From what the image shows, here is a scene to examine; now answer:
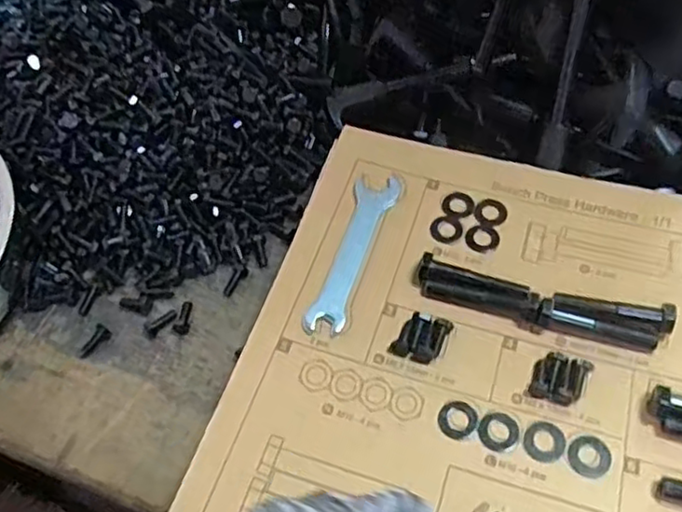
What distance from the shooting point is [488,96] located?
437 mm

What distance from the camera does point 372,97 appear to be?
46.4cm

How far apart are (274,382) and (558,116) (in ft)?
0.79

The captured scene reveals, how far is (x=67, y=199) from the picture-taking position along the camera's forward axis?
0.42 metres

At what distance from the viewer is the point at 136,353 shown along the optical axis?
1.304ft

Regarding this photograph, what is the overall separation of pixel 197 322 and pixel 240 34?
226mm

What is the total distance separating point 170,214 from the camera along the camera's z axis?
0.43 m

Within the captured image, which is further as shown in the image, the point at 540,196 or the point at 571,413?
the point at 540,196

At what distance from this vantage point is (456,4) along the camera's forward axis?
474mm

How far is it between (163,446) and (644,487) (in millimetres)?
242

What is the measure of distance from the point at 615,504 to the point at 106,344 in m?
0.29

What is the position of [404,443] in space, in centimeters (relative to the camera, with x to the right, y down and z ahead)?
(3.1, 9.0, 32.2)

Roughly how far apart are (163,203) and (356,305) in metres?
0.15

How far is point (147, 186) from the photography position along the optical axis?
1.401ft

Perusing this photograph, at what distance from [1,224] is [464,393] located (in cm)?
26.4

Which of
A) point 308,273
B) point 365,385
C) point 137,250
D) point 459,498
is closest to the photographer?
point 459,498

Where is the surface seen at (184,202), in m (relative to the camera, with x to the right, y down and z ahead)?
(-0.100, -0.034, 0.430)

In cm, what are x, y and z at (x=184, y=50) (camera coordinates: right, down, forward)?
(-10.9, -14.3, 46.8)

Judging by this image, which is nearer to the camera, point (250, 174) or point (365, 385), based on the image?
point (365, 385)

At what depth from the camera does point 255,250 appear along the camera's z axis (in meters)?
0.43

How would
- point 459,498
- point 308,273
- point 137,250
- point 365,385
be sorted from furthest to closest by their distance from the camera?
point 137,250 > point 308,273 > point 365,385 > point 459,498

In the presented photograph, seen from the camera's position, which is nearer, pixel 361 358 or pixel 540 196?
pixel 361 358

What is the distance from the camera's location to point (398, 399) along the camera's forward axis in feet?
1.10
